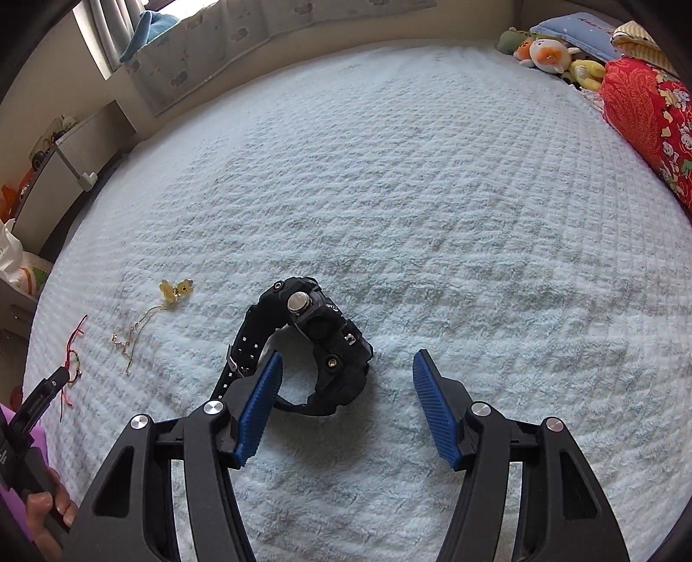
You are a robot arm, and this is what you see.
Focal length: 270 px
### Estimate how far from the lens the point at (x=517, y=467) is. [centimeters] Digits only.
9

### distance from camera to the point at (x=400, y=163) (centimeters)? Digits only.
21

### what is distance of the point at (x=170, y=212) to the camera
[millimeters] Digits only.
264

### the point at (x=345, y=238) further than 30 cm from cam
no

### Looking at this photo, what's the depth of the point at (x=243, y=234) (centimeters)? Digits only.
20

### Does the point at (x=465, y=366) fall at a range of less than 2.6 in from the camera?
no

